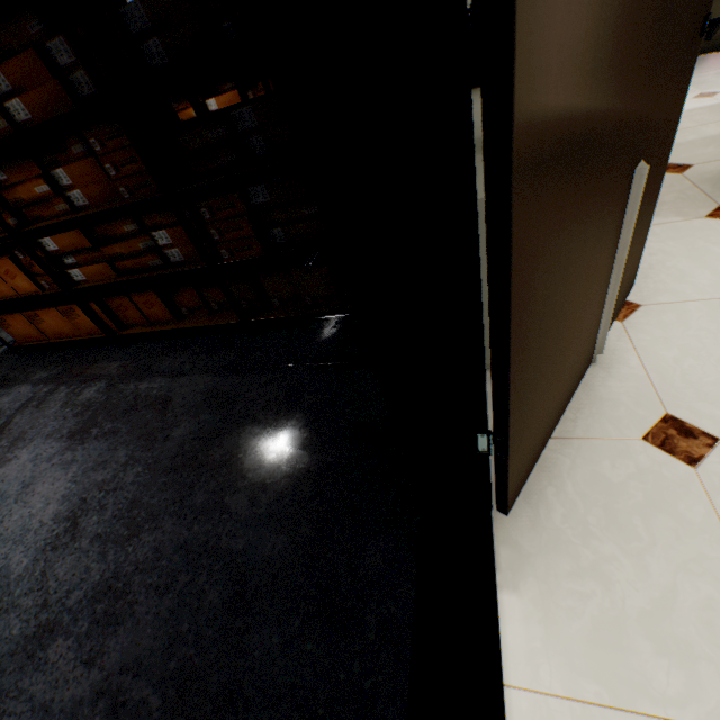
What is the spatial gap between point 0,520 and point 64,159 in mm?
1908

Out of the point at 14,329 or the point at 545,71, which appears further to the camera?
the point at 14,329

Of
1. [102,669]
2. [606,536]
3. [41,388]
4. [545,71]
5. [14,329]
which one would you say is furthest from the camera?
[14,329]

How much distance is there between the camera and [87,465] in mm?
1958

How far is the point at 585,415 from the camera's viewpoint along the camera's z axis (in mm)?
1399

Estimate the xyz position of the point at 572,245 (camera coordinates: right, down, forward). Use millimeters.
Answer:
(475, -256, 806)

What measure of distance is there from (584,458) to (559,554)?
36 cm

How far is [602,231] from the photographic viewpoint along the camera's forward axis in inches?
38.4

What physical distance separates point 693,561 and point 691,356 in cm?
85

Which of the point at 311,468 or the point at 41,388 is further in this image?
the point at 41,388

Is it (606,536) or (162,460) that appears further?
(162,460)

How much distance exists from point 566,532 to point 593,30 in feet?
4.05

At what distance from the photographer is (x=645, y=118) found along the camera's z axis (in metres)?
0.95

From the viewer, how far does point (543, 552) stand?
1.11 meters

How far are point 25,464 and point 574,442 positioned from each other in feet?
9.44

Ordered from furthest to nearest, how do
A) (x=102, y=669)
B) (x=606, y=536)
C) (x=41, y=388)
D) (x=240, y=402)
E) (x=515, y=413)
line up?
(x=41, y=388) → (x=240, y=402) → (x=102, y=669) → (x=606, y=536) → (x=515, y=413)

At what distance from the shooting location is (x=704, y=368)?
141 cm

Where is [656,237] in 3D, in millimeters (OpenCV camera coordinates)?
(1694, -697, 2057)

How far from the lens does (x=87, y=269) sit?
2.39m

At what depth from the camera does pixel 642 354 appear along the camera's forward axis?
1527 millimetres

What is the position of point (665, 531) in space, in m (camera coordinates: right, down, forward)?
(0.91, 0.51, 1.07)

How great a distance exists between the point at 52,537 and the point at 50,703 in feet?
2.33

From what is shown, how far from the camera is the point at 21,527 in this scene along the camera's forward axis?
5.78 ft
